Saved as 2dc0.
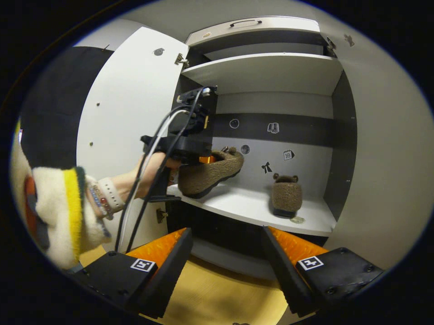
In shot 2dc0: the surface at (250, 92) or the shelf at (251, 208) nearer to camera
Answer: The shelf at (251, 208).
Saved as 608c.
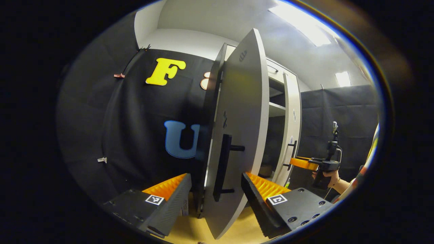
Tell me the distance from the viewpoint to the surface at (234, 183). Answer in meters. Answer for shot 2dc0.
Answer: Roughly 0.59 meters.
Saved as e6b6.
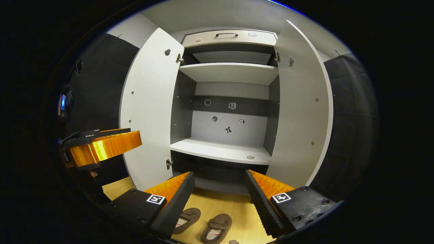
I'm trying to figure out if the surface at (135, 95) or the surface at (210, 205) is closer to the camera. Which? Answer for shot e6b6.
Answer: The surface at (135, 95).
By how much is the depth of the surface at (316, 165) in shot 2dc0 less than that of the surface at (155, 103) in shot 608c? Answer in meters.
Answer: 0.31 meters.
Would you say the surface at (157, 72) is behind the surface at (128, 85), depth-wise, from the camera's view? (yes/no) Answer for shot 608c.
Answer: Yes.
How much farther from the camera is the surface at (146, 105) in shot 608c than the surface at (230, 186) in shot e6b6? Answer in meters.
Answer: 0.25 meters.
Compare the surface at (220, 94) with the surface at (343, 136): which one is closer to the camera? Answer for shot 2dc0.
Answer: The surface at (343, 136).
